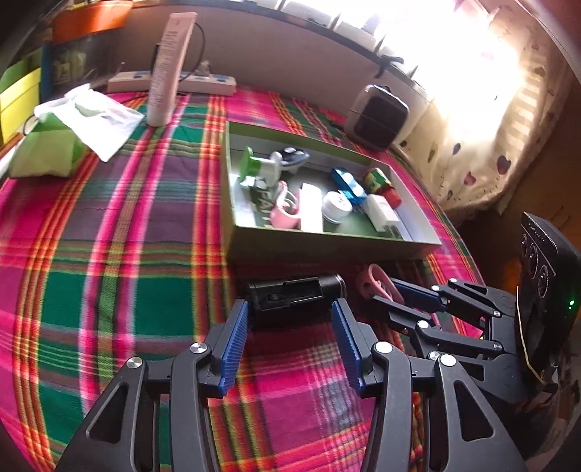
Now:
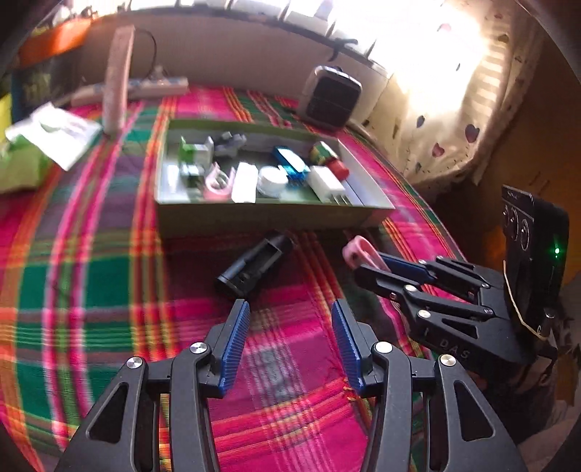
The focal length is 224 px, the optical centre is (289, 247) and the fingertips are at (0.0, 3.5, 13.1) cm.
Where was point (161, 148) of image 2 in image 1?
[225, 156]
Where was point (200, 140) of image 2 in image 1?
[262, 151]
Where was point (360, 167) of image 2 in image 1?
[410, 197]
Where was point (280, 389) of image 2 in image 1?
[344, 419]
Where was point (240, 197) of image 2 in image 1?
[307, 221]
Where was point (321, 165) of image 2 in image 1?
[376, 193]
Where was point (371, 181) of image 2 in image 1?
[420, 213]
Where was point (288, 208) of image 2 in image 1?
[356, 241]
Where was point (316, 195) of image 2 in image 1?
[373, 225]
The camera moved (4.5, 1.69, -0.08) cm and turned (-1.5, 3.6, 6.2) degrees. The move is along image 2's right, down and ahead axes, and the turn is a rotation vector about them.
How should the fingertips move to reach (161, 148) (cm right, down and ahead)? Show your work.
In image 1: (225, 156)
Lens distortion: too large to triangulate
Depth by eye ≈ 15.5 cm
Right of the camera ≈ -11.0 cm
Down from the camera ≈ -8.4 cm
Offset = (right, down, depth) − fingertips = (-11.0, -8.4, 15.5) − (0.0, 3.5, 13.1) = (-11.0, -11.9, 2.4) cm
Would closing now pinch that exact spot? no
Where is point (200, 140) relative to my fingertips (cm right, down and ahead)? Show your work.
In image 1: (262, 151)
Lens distortion: too large to triangulate
Depth by eye ≈ 22.8 cm
Right of the camera ≈ -10.6 cm
Down from the camera ≈ -12.6 cm
Offset = (right, down, depth) − fingertips = (-10.6, -12.6, 22.8) − (0.0, 3.5, 13.1) = (-10.6, -16.1, 9.7) cm
Would closing now pinch that exact spot? no
